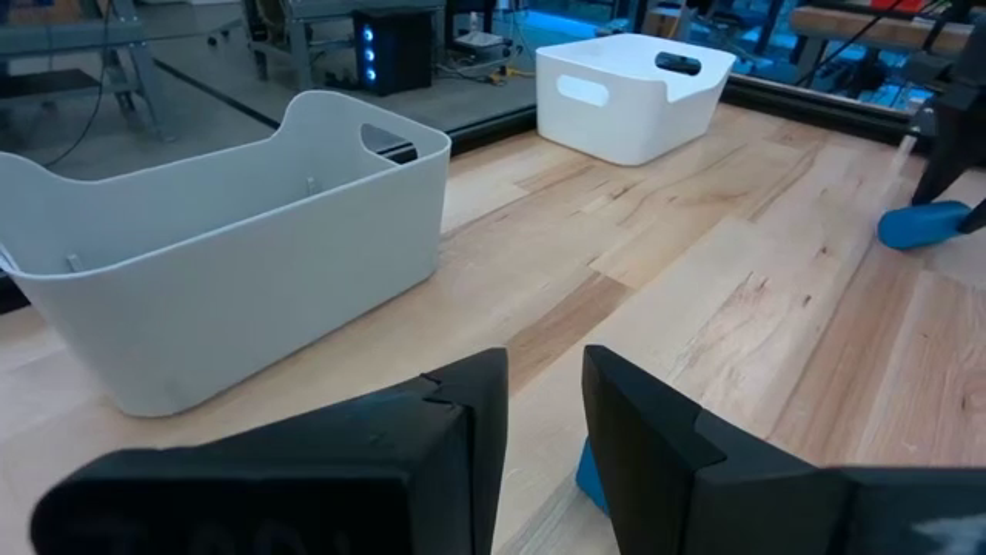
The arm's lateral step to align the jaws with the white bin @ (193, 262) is 12.3 centimeters left.
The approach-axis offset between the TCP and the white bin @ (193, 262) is 7.7 centimeters.
